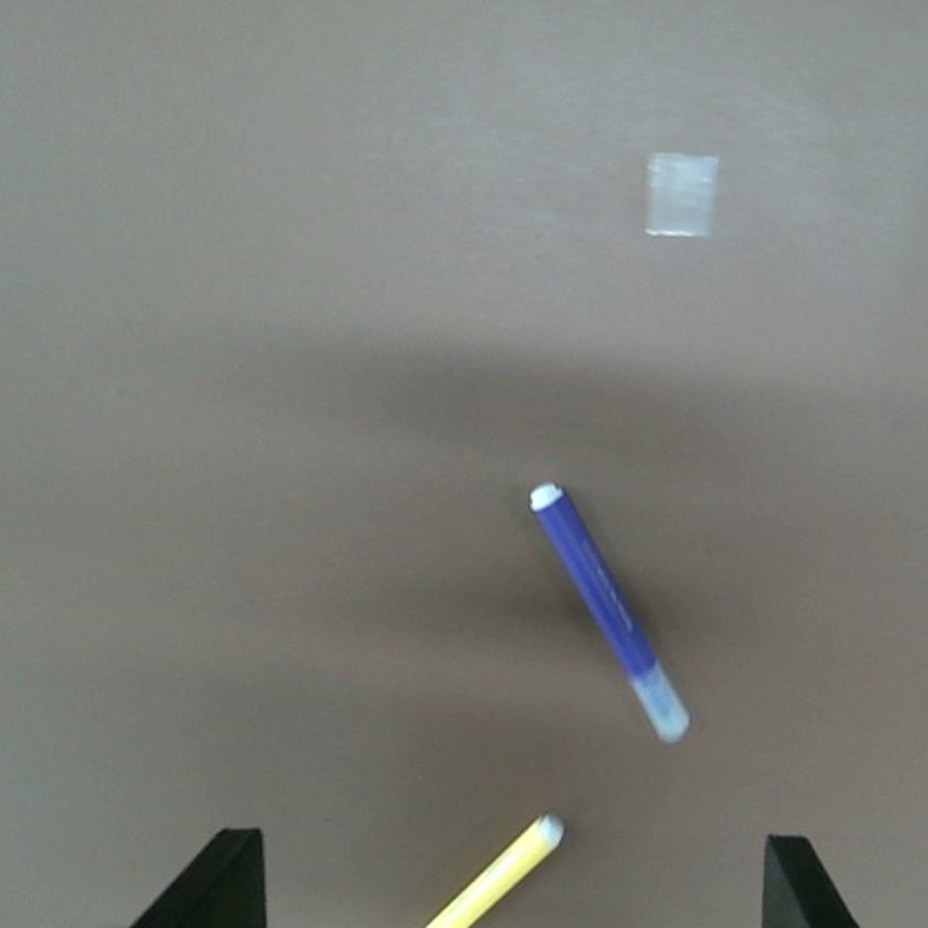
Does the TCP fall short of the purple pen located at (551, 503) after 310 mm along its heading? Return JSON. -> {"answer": false}
